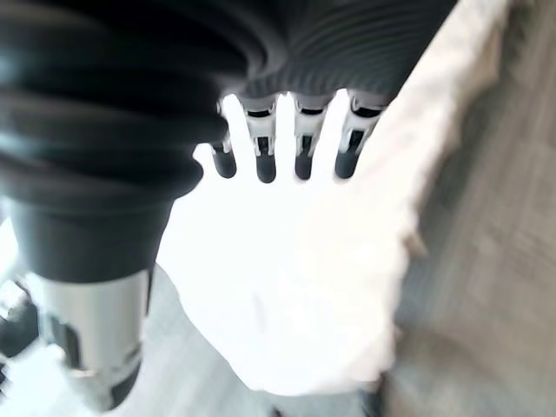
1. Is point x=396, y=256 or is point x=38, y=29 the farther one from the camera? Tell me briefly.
For point x=396, y=256 versus point x=38, y=29, the deeper object is point x=396, y=256.
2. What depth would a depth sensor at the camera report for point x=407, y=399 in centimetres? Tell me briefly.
The distance from the camera to point x=407, y=399 is 68.1cm.
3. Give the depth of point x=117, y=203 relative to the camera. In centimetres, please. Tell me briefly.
Relative to the camera, point x=117, y=203 sits at a depth of 6.1cm.
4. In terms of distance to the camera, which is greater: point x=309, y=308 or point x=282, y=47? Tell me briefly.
As for point x=309, y=308 and point x=282, y=47, the farther away is point x=309, y=308.
